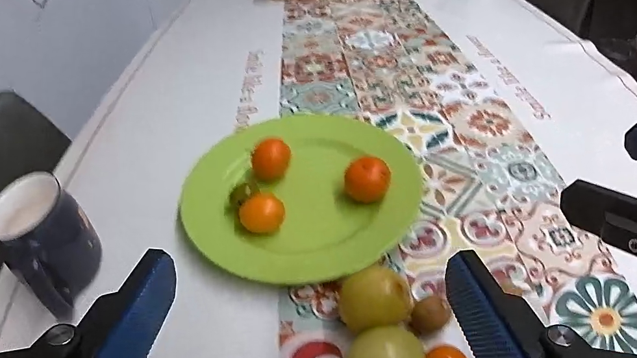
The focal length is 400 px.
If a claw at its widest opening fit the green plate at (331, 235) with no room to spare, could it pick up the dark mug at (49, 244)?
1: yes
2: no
1
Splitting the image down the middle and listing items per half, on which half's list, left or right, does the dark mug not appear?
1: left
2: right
2
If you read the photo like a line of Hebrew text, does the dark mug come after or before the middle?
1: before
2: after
2
